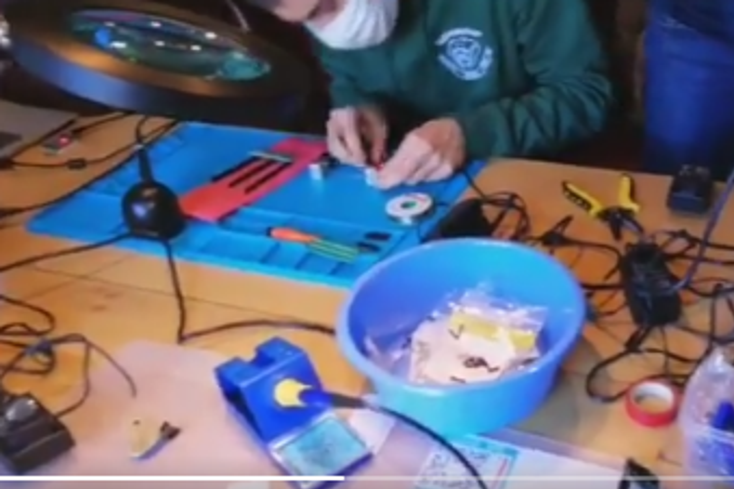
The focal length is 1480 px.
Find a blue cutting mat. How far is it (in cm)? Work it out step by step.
Position in the image: (250, 223)
Edge pixels: (37, 215), (436, 219)
Size in the image = √((436 − 37)² + (219 − 215)²) = 399 px
Real size ≈ 49.0 cm
Depth = focal length × real size / size in the image = 1480 × 49.0 / 399 = 181.8 cm
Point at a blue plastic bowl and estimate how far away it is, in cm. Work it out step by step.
Position in the image: (429, 293)
Edge pixels: (338, 336), (583, 321)
Size in the image = √((583 − 338)² + (336 − 321)²) = 245 px
Real size ≈ 26.6 cm
Depth = focal length × real size / size in the image = 1480 × 26.6 / 245 = 160.7 cm
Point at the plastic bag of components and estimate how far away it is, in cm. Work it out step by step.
Position in the image: (475, 340)
Edge pixels: (410, 360), (544, 319)
Size in the image = √((544 − 410)² + (360 − 319)²) = 140 px
Real size ≈ 14.9 cm
Depth = focal length × real size / size in the image = 1480 × 14.9 / 140 = 157.5 cm
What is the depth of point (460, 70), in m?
2.093
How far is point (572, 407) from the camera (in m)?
1.540
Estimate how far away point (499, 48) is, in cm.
207.0
